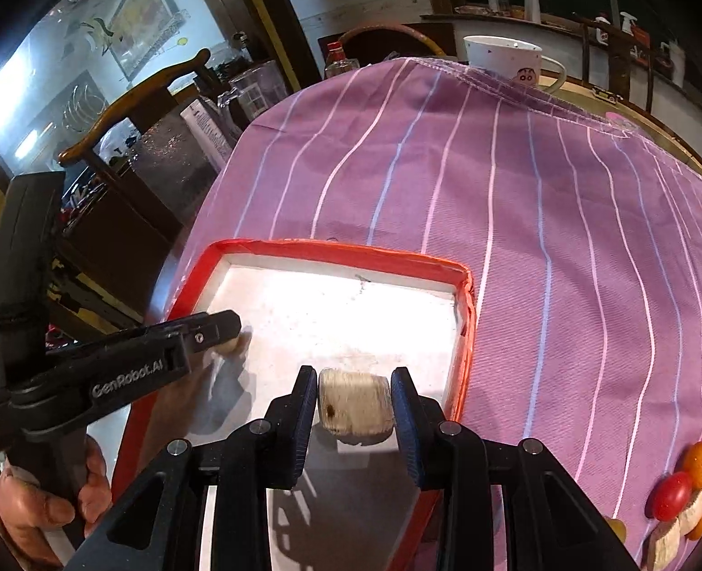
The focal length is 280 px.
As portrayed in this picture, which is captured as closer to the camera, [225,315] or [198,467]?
[198,467]

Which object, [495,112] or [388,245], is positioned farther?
[495,112]

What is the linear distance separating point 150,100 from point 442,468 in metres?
0.725

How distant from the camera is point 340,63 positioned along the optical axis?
1.318ft

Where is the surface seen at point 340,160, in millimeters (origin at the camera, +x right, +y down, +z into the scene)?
(-9, -109, 226)

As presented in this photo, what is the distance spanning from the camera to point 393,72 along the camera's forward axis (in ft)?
0.785

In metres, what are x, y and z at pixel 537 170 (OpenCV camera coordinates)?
(0.170, -0.107, 0.199)

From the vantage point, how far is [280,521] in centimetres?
11.2

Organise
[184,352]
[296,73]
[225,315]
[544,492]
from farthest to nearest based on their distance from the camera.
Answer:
[296,73] → [225,315] → [184,352] → [544,492]

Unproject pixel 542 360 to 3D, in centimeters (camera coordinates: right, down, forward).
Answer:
(10.6, 4.0, 12.3)

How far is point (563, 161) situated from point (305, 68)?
5.220ft

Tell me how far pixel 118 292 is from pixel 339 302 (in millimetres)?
1098

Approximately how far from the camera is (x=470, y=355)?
114 millimetres

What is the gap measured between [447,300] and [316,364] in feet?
0.287

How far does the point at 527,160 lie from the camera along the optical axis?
0.687ft

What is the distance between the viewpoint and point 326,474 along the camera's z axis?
0.125 m

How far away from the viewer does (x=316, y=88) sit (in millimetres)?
244

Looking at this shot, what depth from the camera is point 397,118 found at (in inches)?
10.14

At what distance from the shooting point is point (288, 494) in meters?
0.122

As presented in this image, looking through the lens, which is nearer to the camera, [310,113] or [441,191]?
[441,191]

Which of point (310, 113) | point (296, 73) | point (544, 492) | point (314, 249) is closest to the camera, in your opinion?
point (544, 492)

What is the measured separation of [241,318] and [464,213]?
0.585 ft

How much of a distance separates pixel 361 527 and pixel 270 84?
20.06 inches
